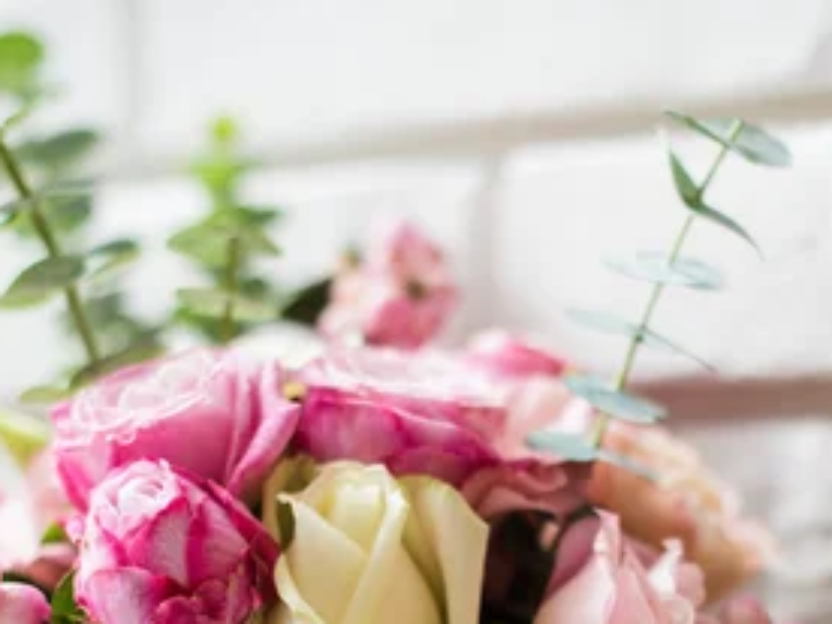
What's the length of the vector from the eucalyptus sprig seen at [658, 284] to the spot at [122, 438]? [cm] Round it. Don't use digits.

Twelve centimetres

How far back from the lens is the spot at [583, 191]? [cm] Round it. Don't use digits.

Seventy-four centimetres

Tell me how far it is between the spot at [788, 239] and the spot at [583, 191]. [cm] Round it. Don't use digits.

Six centimetres

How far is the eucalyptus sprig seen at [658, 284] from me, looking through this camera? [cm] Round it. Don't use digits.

Sixty-four centimetres

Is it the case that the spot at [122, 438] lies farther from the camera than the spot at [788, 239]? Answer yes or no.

No

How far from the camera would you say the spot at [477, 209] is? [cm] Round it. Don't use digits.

Seventy-five centimetres

